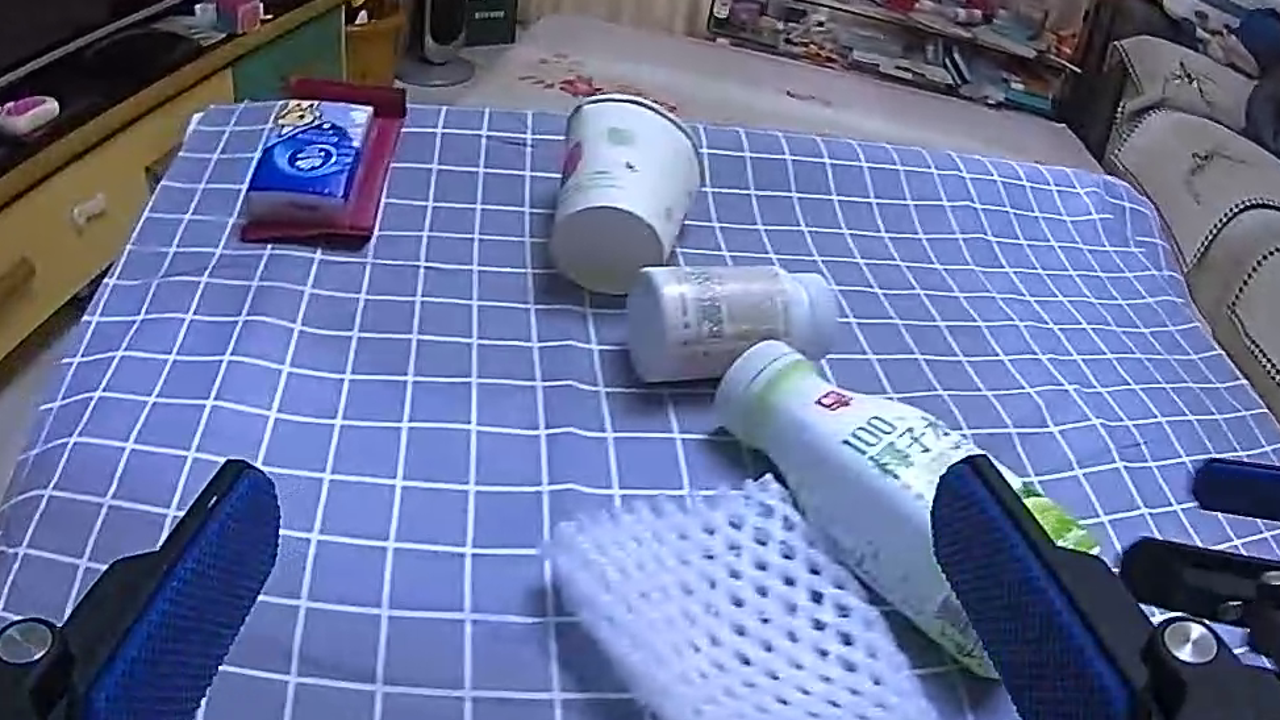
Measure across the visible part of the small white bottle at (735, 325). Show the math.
Physical span ≈ 9.0 cm
Edge pixels: (626, 325), (838, 325)
Apparent span = 838 - 626 = 212 px
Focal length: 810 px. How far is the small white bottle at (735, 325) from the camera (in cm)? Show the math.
Depth = focal length · physical span / apparent span = 810 · 9.0 / 212 = 34.4 cm
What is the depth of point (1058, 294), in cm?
42.9
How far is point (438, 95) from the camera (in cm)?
228.5
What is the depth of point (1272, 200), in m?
1.314
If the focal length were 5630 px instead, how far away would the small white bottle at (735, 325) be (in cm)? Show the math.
Depth = focal length · physical span / apparent span = 5630 · 9.0 / 212 = 239.0 cm
